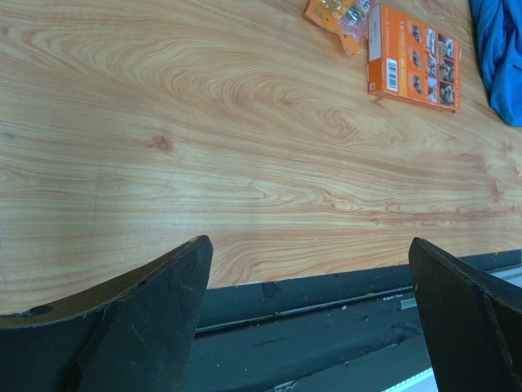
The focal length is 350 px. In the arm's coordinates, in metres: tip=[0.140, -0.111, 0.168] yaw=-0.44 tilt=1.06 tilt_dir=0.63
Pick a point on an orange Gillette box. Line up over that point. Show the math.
Orange Gillette box: at (414, 55)
Spot straight below the gripper: (175, 222)
Gap right in the picture ≈ 0.278 m
Gap up in the picture ≈ 0.196 m
Picture right, in the arm's axes = (cos(yaw), sin(yaw)) = (cos(-0.44), sin(-0.44)) = (0.905, -0.426)
Picture up, in the arm's axes = (-sin(yaw), cos(yaw)) = (0.426, 0.905)
Move = gap right × picture right + gap up × picture up = 0.278 × (0.905, -0.426) + 0.196 × (0.426, 0.905) = (0.335, 0.059) m
Target = tip + move = (0.140, -0.111) + (0.335, 0.059) = (0.475, -0.052) m
Length of the move = √(0.335² + 0.059²) = 0.340 m
Lined up already (within 0.02 m)? 0.340 ≥ 0.02, so no
